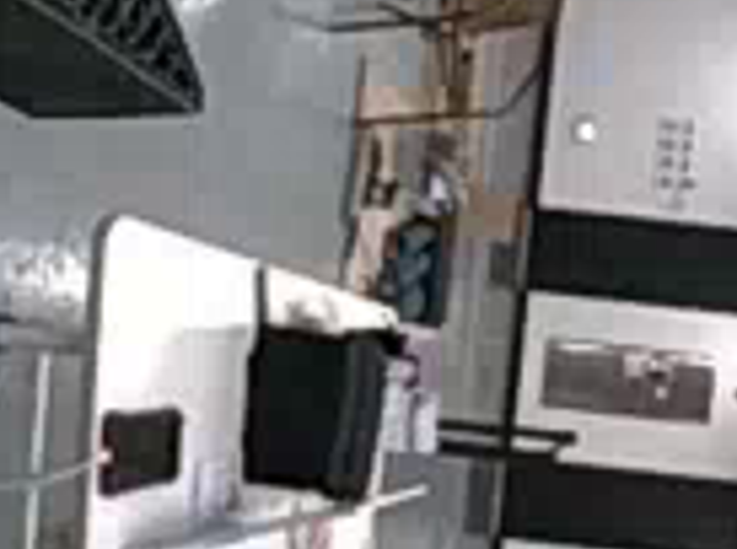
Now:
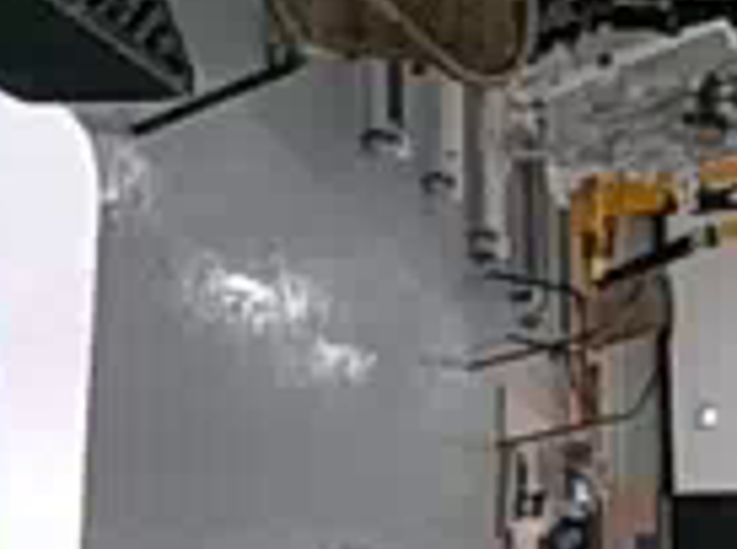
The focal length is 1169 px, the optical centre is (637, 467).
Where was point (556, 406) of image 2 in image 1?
[422, 90]
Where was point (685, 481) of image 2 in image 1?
[550, 194]
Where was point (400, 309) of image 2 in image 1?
out of view
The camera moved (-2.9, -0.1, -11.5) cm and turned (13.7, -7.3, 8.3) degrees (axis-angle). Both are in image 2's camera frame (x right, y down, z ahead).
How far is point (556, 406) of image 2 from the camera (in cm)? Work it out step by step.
In image 1: (422, 90)
Lens distortion: small
Corrected for the turn = (422, 90) rotated by (-13.7, 7.3, -8.3) degrees = (550, 407)
Shift in x = 550 − 556 = -6 px, too small to triangulate
Estimated depth ≈ 562.8 cm
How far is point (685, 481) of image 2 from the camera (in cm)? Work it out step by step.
In image 1: (550, 194)
Lens distortion: small
Corrected for the turn = (550, 194) rotated by (-13.7, 7.3, -8.3) degrees = (682, 482)
Shift in x = 682 − 685 = -3 px, too small to triangulate
Estimated depth ≈ 919.1 cm
